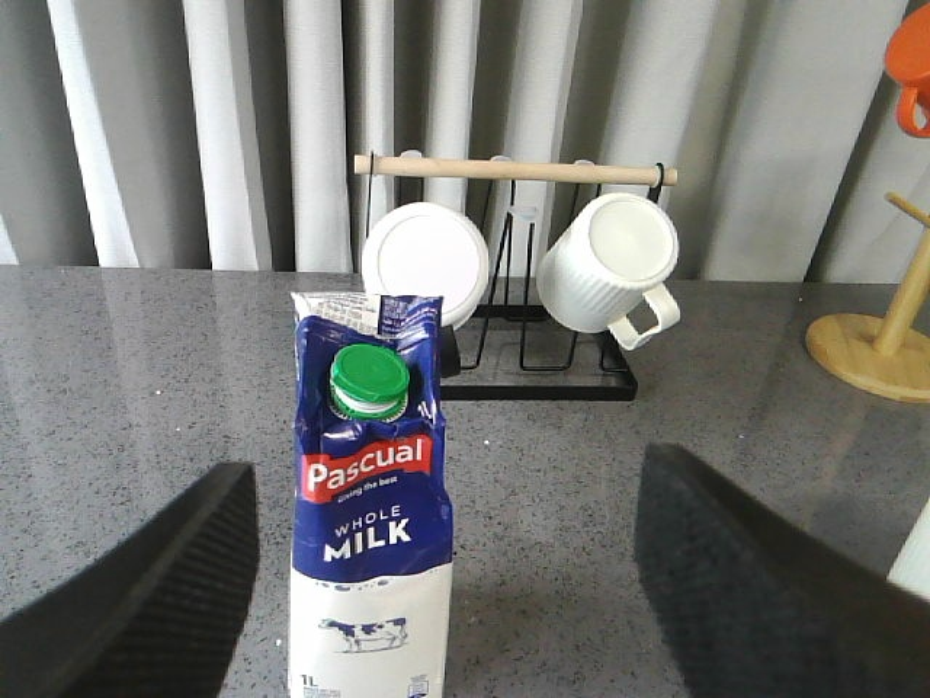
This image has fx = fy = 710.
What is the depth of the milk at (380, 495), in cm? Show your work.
Real span ≈ 6.1 cm
Endpoints: (295, 494), (448, 496)
Apparent span = sqrt((448 - 295)^2 + (496 - 494)^2) = 153 px
Depth = focal length * real span / apparent span = 710 * 6.1 / 153 = 28.3 cm
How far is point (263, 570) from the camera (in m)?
0.420
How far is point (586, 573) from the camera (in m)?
0.436
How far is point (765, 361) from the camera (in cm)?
65.8
